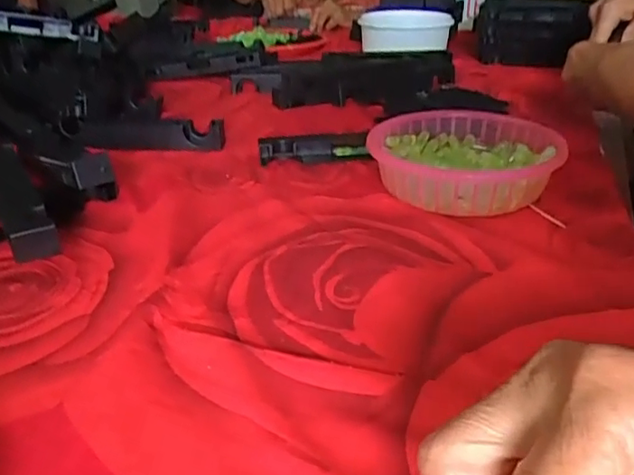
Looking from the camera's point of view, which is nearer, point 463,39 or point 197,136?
point 197,136

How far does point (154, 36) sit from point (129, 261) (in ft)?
2.145

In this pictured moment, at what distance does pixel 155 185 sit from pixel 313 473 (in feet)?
1.157

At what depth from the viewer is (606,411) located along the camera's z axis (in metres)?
0.156

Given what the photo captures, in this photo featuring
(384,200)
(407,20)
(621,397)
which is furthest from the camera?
(407,20)

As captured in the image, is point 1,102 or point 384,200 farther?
point 1,102

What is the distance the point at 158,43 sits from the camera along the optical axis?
0.955 m

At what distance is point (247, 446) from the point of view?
0.283m

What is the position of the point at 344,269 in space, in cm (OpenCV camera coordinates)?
(2.0, 2.3, 42.6)

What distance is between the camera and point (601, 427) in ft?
0.507

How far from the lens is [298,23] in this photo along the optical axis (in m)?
1.314

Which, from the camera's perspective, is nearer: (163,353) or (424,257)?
(163,353)

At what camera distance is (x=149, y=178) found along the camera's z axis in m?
0.566

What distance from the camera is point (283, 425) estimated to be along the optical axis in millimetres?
293

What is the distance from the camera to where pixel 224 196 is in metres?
0.546

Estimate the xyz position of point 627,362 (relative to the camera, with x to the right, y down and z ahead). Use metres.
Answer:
(0.084, 0.034, 0.162)

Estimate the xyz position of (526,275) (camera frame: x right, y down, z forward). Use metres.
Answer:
(0.146, 0.027, 0.417)

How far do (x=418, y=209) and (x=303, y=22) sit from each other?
961 millimetres

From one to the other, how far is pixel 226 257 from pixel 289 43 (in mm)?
699

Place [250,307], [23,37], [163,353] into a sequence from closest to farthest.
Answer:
[163,353]
[250,307]
[23,37]

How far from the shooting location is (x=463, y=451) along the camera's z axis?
0.575ft

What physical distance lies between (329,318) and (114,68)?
57.1 centimetres

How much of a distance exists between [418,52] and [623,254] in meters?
0.554
